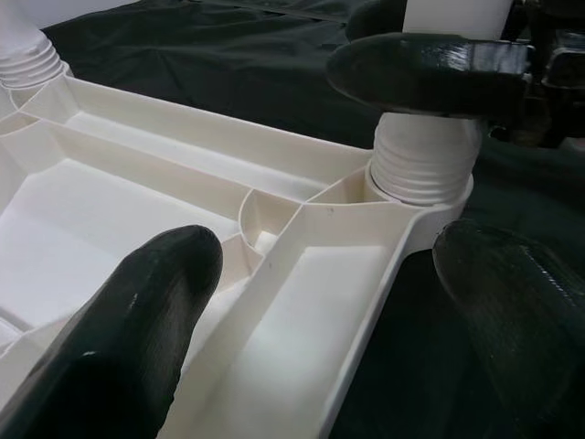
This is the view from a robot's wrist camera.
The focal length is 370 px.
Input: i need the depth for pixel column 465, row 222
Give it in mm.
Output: Approximately 93 millimetres.
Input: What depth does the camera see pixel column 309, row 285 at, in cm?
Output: Approximately 18.3 centimetres.
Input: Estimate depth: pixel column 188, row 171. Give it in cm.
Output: Approximately 21.8 centimetres.
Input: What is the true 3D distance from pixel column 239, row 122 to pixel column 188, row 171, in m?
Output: Approximately 0.053 metres.
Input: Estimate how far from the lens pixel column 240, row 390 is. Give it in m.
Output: Approximately 0.153 metres.
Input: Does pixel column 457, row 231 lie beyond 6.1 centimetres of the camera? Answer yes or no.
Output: Yes.
